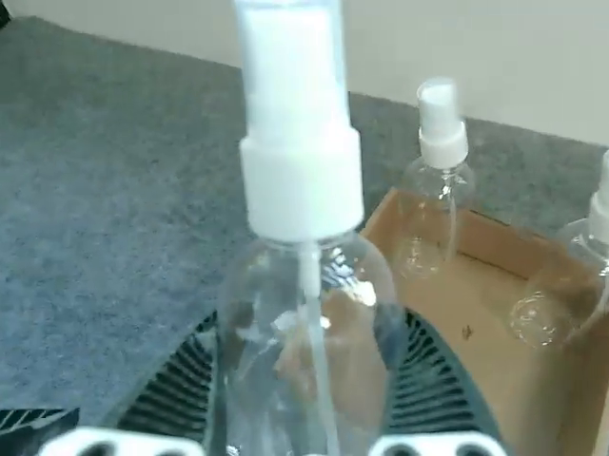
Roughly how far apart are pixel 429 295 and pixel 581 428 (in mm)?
108

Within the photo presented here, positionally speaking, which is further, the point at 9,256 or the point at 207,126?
the point at 207,126

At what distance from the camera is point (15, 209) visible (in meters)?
0.365

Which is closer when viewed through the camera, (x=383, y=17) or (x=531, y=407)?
(x=531, y=407)

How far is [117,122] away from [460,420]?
43.3cm

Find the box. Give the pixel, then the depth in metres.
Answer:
(476, 285), 0.288 metres

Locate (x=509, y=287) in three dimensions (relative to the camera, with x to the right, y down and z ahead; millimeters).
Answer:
(128, 39, 285)

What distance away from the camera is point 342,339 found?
0.308 ft

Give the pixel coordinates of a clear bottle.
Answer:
(300,313)

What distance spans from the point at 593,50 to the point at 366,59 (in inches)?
7.07

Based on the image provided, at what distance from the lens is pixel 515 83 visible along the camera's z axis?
1.167ft

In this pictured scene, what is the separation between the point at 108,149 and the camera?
40.2cm

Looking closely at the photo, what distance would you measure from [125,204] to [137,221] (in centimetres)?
2.5

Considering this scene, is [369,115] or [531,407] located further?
[369,115]

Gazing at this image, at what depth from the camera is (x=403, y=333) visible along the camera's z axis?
0.105 m

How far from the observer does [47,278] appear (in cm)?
32.0

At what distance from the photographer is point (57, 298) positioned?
0.309 m

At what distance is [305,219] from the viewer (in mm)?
85

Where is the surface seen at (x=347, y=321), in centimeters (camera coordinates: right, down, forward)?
(0.7, 2.0, 9.4)
